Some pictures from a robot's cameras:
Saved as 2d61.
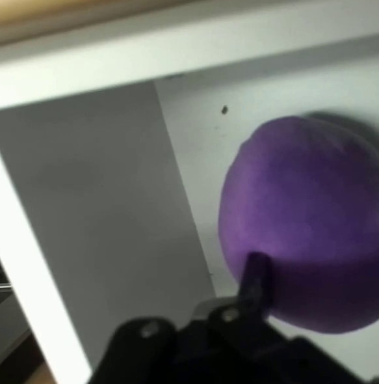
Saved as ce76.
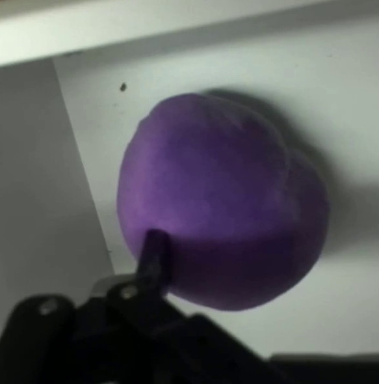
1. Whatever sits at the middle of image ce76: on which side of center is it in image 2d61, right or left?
Right.
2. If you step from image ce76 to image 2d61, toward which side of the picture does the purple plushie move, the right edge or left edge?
Right edge.
